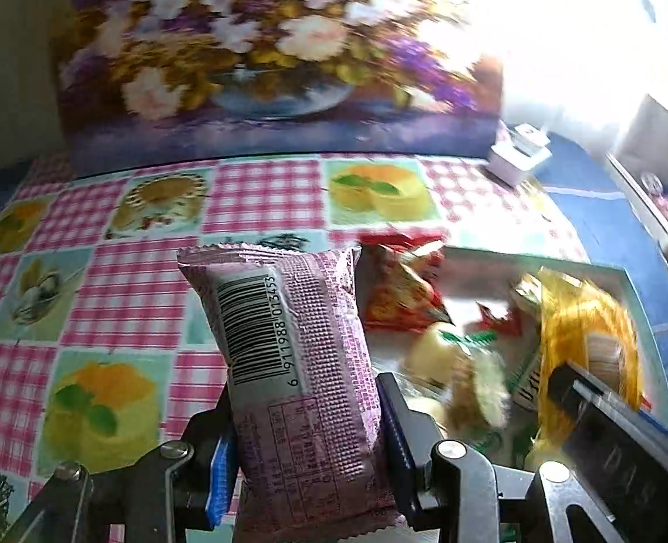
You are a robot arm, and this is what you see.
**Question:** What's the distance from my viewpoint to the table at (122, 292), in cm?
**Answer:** About 28.8 centimeters.

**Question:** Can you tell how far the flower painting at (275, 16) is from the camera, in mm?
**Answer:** About 326 millimeters.

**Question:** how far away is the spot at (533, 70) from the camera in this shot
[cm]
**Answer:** About 45.1 centimeters.

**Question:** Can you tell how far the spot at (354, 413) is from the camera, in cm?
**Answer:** About 9.2 centimeters.

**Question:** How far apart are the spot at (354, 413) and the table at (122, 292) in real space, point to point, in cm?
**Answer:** About 27.9 centimeters.

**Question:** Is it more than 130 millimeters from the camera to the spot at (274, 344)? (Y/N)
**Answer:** N.

